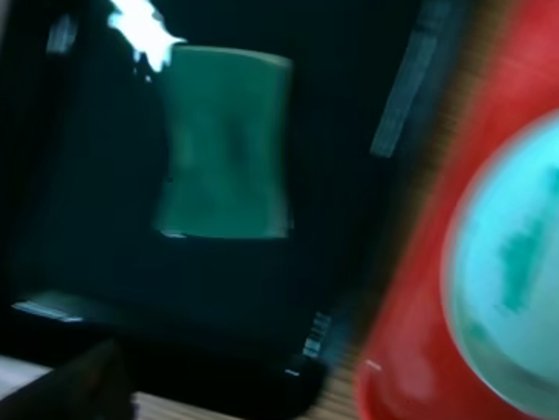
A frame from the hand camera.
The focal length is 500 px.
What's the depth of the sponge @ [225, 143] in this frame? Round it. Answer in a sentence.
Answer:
The distance between the lens and the sponge @ [225, 143] is 0.26 meters.
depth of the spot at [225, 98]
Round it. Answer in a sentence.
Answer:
From the lens, the spot at [225, 98] is about 0.26 meters away.
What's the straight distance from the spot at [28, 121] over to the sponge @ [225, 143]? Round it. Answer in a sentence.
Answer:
The distance from the spot at [28, 121] to the sponge @ [225, 143] is 0.10 meters.
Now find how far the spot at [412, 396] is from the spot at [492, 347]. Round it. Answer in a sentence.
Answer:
A straight line from the spot at [492, 347] to the spot at [412, 396] would be 0.06 meters long.
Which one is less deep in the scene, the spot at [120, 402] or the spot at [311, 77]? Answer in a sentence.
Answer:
Of the spot at [120, 402] and the spot at [311, 77], the lower depth value goes to the spot at [120, 402].
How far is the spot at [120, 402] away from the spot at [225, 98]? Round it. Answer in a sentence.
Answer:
The straight-line distance between the spot at [120, 402] and the spot at [225, 98] is 0.18 meters.
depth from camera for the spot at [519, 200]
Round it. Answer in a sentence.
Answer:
The distance between the lens and the spot at [519, 200] is 0.26 meters.
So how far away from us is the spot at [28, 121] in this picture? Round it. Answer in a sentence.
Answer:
The spot at [28, 121] sits 0.27 meters from the camera.
